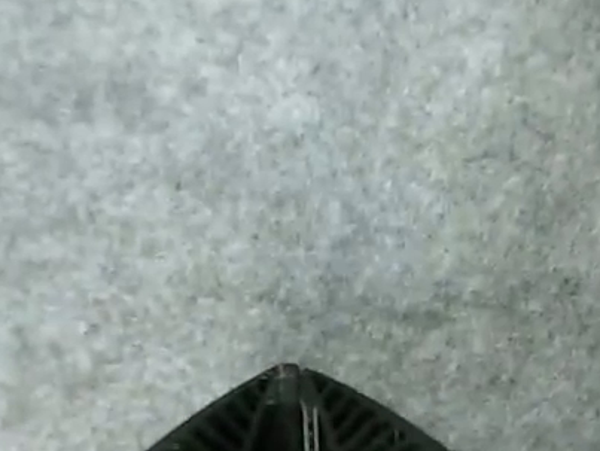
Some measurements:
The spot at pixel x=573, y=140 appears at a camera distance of 0.125 metres.
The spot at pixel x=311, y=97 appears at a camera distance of 0.123 metres.
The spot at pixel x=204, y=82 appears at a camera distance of 0.123 metres.
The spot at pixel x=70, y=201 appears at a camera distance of 0.122 metres.
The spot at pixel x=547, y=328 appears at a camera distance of 0.124 metres.
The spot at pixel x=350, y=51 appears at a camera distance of 0.124 metres.
